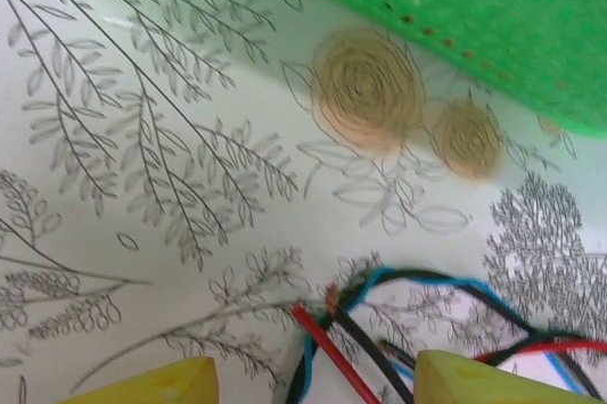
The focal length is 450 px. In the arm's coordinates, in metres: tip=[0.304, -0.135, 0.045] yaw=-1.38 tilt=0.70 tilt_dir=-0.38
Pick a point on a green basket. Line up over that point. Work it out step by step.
Green basket: at (558, 22)
Where the gripper would land: (271, 352)
Offset right in the picture ≈ 0.048 m
Offset up in the picture ≈ 0.075 m
Picture right, in the arm's axes = (cos(yaw), sin(yaw)) = (cos(-1.38), sin(-1.38)) = (0.190, -0.982)
Picture up, in the arm's axes = (-sin(yaw), cos(yaw)) = (0.982, 0.190)
Move = offset right · picture right + offset up · picture up = 0.048 · (0.190, -0.982) + 0.075 · (0.982, 0.190) = (0.083, -0.033) m
Target = tip + move = (0.304, -0.135) + (0.083, -0.033) = (0.387, -0.168) m
Distance to move = √(0.083² + (-0.033)²) = 0.089 m
Already lined up (within 0.02 m)? 0.089 ≥ 0.02, so no
